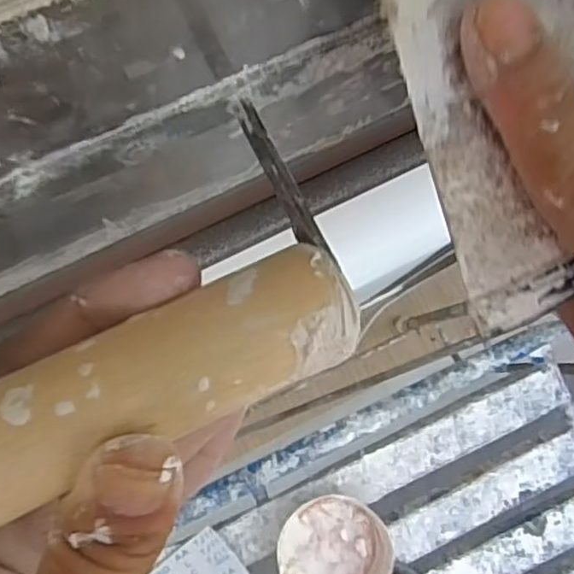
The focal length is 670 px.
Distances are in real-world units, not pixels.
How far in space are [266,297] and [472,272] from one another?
0.051 m

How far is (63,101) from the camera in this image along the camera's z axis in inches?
5.09

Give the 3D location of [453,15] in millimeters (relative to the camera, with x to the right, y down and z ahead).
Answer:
(33, -53, 127)

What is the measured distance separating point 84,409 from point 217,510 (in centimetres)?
99.9

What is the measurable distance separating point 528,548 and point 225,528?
498mm

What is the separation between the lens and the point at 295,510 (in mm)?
1076

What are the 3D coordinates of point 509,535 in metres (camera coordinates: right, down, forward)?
(0.369, 0.408, 1.097)

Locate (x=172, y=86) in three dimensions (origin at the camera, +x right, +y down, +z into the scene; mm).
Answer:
(-24, -43, 142)

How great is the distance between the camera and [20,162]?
0.467ft

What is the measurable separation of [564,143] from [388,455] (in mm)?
1028

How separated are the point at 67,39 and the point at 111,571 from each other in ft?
0.327

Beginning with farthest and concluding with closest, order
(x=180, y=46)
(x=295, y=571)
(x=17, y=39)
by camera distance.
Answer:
(x=295, y=571)
(x=180, y=46)
(x=17, y=39)

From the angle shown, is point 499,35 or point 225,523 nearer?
point 499,35

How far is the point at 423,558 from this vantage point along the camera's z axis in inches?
42.43

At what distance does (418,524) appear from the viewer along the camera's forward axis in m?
1.086

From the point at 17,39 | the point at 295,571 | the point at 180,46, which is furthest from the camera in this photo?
the point at 295,571

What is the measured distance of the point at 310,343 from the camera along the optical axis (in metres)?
0.135

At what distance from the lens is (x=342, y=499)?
3.537ft

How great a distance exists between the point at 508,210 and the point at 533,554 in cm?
110.9

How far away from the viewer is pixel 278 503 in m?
1.080

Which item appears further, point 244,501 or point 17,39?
point 244,501

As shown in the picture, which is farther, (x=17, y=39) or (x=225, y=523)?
(x=225, y=523)

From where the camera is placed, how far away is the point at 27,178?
14.7 cm
